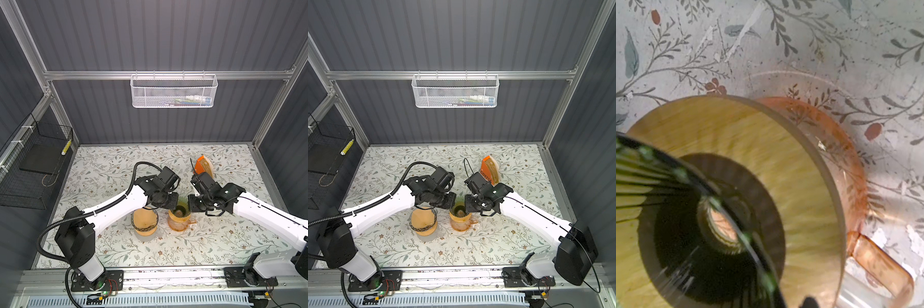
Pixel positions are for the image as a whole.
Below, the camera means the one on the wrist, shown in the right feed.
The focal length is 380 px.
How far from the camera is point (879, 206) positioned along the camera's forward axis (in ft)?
0.732

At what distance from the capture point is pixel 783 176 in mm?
135

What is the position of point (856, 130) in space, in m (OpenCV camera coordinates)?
(0.051, -0.014, 0.219)

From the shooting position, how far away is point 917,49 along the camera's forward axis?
0.655 feet

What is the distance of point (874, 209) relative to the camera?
0.737ft

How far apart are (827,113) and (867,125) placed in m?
0.024

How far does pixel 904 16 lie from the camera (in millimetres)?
199

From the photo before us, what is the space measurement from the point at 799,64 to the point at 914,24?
68 millimetres

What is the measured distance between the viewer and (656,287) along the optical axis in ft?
0.500

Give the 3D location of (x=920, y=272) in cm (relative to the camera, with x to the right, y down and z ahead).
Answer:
(8.6, 6.2, 22.2)

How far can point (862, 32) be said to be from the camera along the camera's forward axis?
0.681 feet

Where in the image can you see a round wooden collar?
(734,129)

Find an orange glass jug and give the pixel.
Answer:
(851,170)

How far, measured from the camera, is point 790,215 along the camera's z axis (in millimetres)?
136

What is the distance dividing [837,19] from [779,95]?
0.055 meters
